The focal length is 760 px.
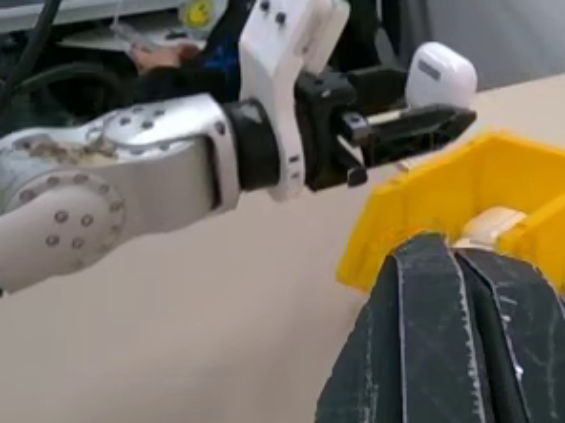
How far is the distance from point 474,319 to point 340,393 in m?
0.015

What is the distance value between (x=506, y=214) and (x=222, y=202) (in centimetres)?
27.6

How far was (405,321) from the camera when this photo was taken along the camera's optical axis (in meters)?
0.069

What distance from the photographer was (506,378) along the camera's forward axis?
2.47 inches

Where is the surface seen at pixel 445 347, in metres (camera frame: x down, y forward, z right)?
(0.012, 0.065, 0.014)

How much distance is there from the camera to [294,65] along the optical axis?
372 mm

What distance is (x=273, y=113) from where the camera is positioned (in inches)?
14.76

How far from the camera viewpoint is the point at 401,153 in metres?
0.396

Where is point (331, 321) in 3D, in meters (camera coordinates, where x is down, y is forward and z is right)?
(0.072, 0.495, 0.033)

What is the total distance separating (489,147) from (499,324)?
531mm

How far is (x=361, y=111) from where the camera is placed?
398 mm

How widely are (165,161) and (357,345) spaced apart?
0.970 ft

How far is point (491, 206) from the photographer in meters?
0.589

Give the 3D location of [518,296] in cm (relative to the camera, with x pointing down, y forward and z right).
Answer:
(0.8, 7.2, 2.3)

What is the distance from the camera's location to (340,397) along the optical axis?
65mm

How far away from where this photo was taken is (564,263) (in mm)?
481

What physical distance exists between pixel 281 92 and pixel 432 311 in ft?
1.020
